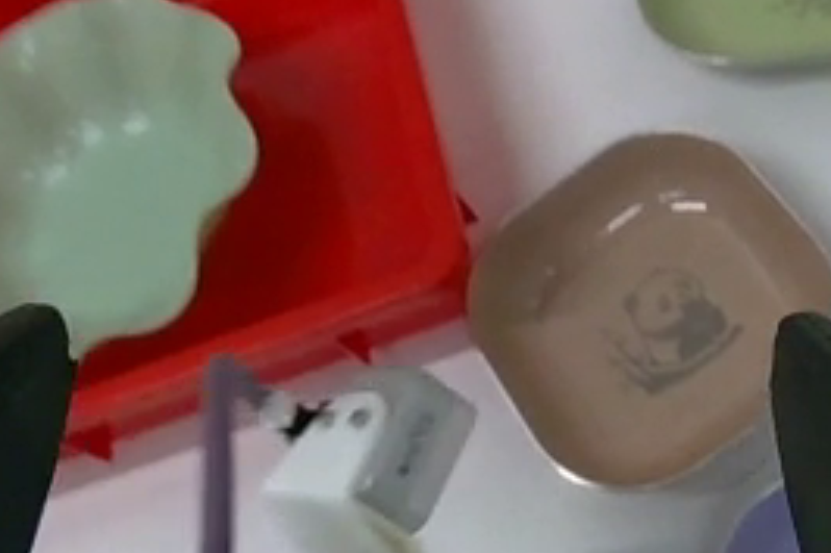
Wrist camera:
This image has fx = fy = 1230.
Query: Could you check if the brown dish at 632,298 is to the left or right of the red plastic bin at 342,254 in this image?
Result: right
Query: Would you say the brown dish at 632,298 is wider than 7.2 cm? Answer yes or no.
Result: Yes
